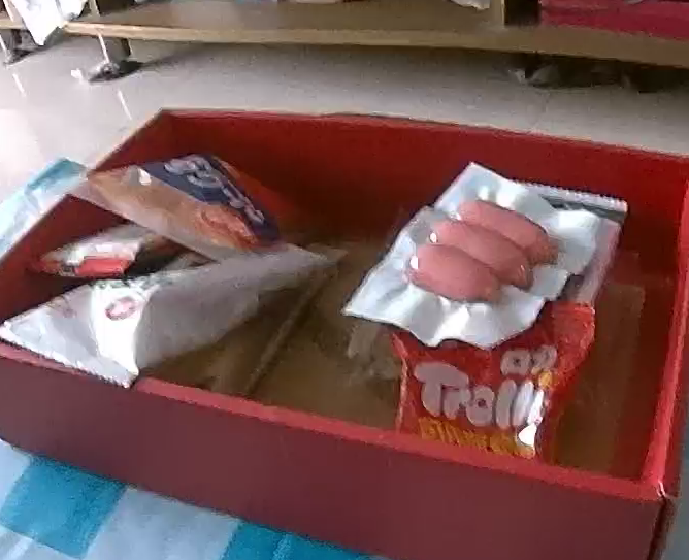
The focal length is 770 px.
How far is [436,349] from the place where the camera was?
271 mm

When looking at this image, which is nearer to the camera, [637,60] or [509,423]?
[509,423]

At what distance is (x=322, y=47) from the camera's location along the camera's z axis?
1200 millimetres

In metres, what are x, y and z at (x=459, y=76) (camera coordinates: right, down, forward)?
(0.156, -0.291, 1.059)

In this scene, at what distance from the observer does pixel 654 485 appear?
0.615ft

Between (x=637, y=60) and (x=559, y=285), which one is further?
(x=637, y=60)

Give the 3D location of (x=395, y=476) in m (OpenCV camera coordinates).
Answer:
(0.015, 0.057, 0.219)

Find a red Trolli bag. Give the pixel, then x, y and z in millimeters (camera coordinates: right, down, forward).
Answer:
(494, 383), at (53, 36, 268)

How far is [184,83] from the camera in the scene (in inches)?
47.65

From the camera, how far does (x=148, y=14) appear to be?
1169 millimetres

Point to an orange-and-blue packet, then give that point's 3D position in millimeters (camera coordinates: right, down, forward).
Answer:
(200, 202), at (-58, -32, 309)

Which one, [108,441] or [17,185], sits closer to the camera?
[108,441]

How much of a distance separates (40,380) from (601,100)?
0.872 metres

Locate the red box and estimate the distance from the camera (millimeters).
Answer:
[324, 460], 227 millimeters

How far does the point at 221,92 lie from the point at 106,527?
0.955m

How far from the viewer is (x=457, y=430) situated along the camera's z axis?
0.262 m

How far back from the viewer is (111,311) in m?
0.276

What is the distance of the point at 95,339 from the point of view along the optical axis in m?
0.267

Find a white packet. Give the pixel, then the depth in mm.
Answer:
(169,316), 278 mm

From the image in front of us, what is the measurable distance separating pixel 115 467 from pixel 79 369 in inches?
2.25

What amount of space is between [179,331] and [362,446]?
0.320 ft
